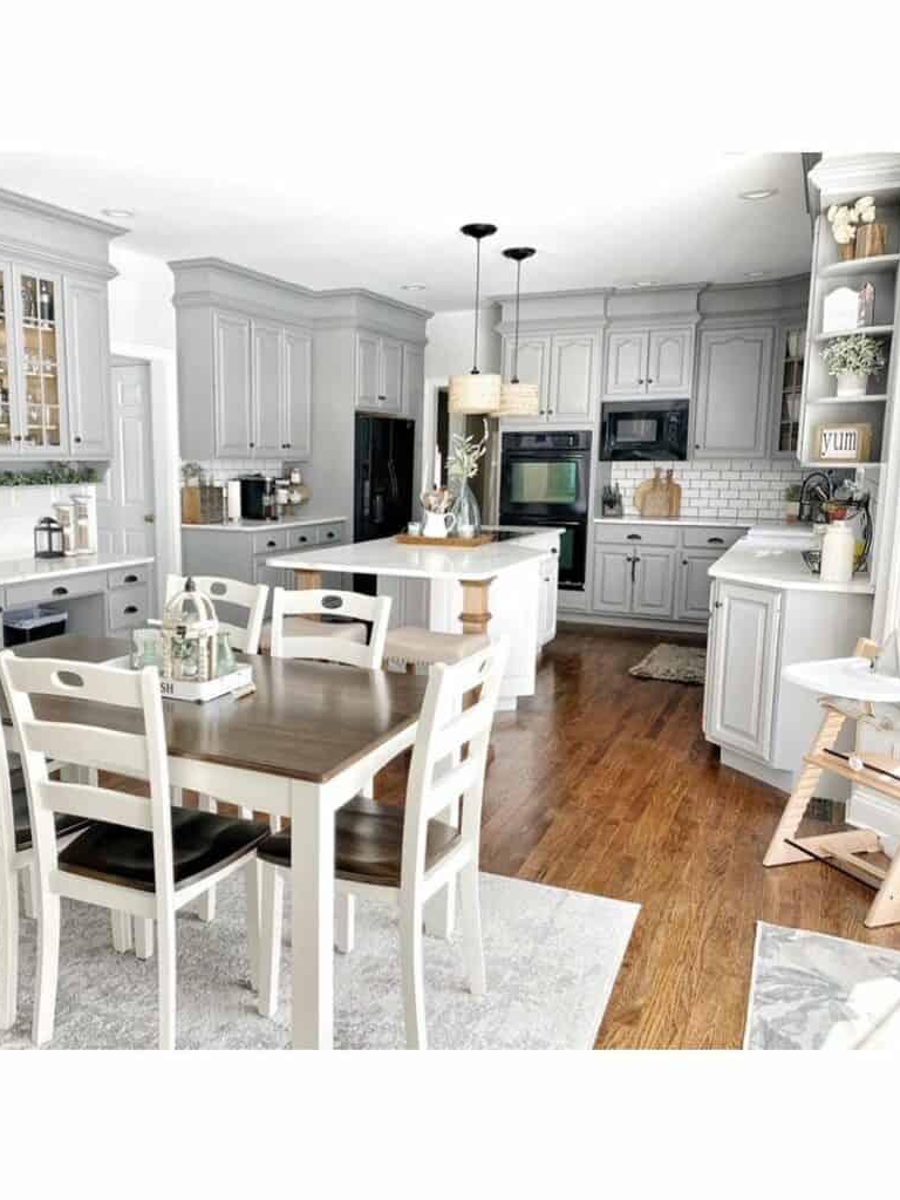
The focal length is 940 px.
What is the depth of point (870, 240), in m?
3.594
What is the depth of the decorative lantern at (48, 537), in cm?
528.9
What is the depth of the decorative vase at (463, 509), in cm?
533.2
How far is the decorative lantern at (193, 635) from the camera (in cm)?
239.3
